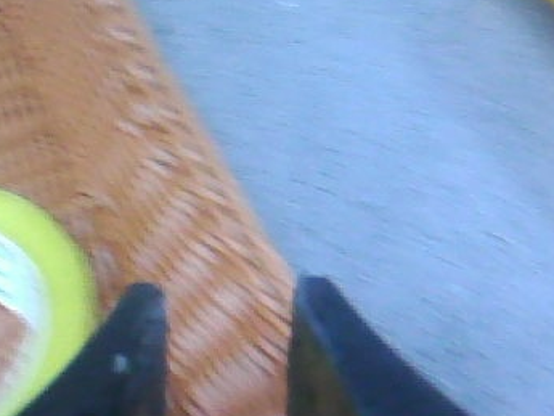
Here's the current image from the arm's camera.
depth of the spot at pixel 203,37: 39.3 cm
the spot at pixel 307,379 depth: 10.0 cm
distance from the spot at pixel 326,217 to the spot at pixel 307,379: 24.9 cm
farther item, the spot at pixel 20,269 vs the spot at pixel 326,217: the spot at pixel 326,217
